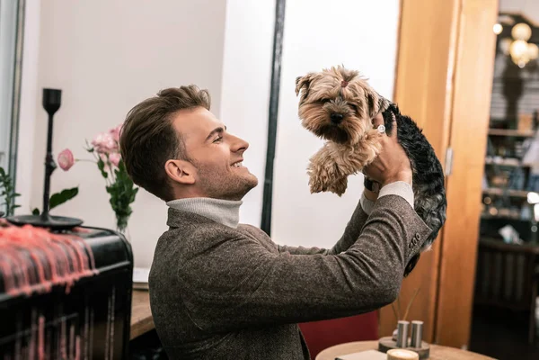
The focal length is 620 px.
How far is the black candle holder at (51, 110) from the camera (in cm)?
105.9
